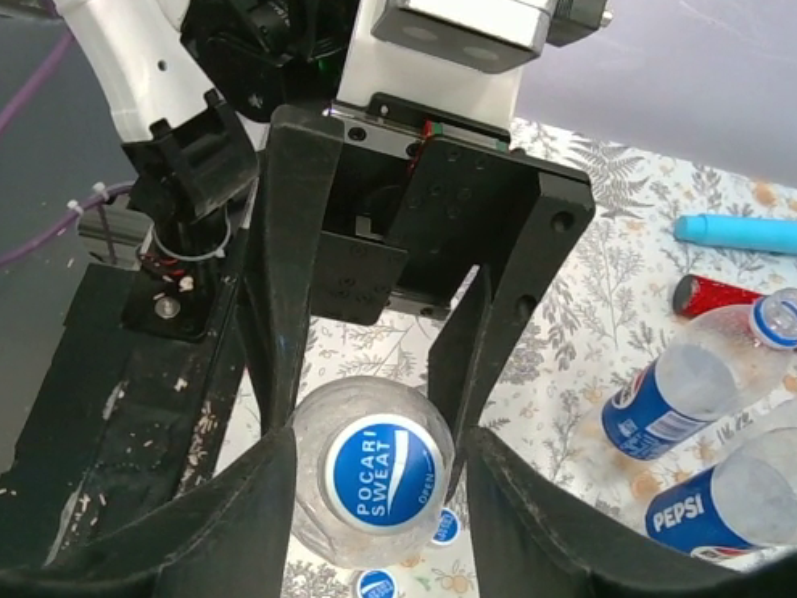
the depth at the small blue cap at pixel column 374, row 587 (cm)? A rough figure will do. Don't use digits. forty-four centimetres
